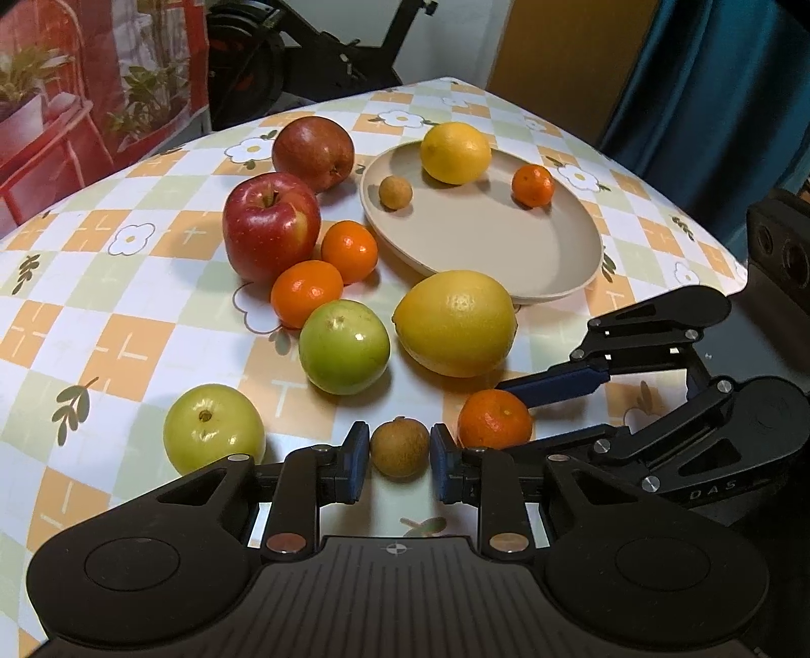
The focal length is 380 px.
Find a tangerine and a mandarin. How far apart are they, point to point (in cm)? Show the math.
Tangerine: at (310, 284), depth ~ 19.4 cm
Mandarin: at (347, 245), depth ~ 21.9 cm
Gap across the image ~ 3.1 cm
Depth gap = 21.9 - 19.4 = 2.5 cm
Distance = sqrt(gap across the image**2 + depth gap**2) = sqrt(3.1**2 + 2.5**2) = 4.0 cm
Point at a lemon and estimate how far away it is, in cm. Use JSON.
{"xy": [456, 154], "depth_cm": 27.5}
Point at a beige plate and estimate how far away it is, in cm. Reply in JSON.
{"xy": [544, 254], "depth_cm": 28.0}
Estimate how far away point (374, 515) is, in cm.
16.4
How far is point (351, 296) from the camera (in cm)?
23.3
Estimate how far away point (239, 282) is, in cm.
22.8
